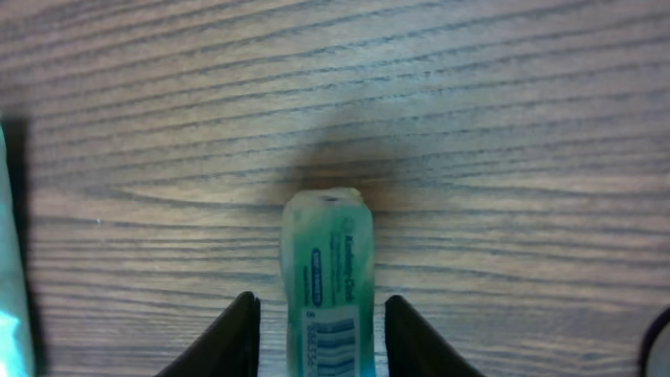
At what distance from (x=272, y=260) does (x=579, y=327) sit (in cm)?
12.9

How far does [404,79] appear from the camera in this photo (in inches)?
5.31

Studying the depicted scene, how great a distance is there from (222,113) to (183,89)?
0.77 inches

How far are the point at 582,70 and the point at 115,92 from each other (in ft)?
0.62

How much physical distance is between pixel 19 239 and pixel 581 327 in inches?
9.76

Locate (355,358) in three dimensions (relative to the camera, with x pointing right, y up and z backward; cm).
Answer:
(0.5, -4.0, -7.9)

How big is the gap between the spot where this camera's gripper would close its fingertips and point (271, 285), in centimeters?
5.8

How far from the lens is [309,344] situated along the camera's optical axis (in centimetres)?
7.7

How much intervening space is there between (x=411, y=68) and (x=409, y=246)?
0.235 feet

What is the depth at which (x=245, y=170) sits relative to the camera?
14.3 centimetres

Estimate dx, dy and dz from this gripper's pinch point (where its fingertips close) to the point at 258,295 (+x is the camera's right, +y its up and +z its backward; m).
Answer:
(-0.032, -0.012, -0.052)

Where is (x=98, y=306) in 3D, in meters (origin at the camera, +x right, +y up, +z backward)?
(-0.107, -0.055, -0.154)

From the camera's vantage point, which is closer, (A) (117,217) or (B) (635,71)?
(B) (635,71)

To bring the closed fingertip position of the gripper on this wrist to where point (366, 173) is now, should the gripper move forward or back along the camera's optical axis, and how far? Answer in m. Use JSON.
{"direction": "forward", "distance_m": 0.044}

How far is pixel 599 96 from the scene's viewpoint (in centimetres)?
12.9

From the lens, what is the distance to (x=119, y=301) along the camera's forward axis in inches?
6.03

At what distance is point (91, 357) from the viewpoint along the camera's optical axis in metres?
0.16

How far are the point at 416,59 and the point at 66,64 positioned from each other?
0.15 metres

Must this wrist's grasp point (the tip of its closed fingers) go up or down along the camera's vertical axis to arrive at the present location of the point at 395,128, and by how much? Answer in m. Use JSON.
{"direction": "up", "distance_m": 0.058}

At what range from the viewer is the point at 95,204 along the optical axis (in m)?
0.15

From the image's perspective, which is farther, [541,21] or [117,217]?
[117,217]

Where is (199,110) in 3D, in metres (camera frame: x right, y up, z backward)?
(-0.056, 0.032, -0.143)

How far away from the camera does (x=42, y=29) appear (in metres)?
0.15

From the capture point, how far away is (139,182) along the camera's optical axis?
14.8cm
